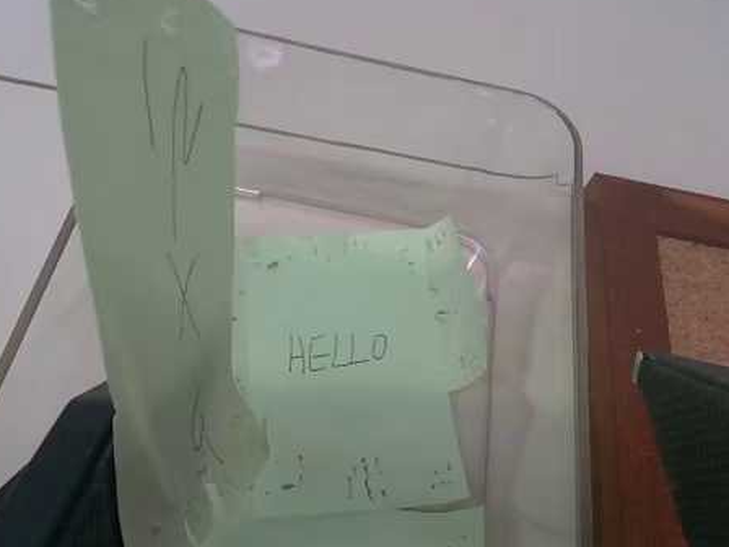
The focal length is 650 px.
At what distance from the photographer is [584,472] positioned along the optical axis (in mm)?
159

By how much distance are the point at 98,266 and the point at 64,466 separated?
21 mm

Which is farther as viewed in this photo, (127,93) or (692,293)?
(692,293)

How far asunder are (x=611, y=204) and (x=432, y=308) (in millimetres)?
73

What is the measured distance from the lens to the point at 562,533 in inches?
5.97

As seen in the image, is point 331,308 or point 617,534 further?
point 331,308

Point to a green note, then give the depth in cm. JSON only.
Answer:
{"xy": [150, 251], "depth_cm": 7.1}

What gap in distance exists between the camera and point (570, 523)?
0.501ft

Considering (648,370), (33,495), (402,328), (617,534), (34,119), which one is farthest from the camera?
(34,119)

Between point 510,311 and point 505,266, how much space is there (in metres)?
0.02

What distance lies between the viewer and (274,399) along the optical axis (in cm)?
16.5

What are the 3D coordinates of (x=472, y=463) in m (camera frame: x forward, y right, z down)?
(0.164, 0.028, 0.050)

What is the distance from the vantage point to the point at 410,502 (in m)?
0.15

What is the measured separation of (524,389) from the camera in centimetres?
17.5

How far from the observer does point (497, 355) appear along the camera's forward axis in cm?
18.0

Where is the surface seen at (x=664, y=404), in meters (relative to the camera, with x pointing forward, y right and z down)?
(0.090, 0.043, 0.019)

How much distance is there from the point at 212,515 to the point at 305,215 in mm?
123

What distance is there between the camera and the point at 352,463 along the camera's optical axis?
15.9cm
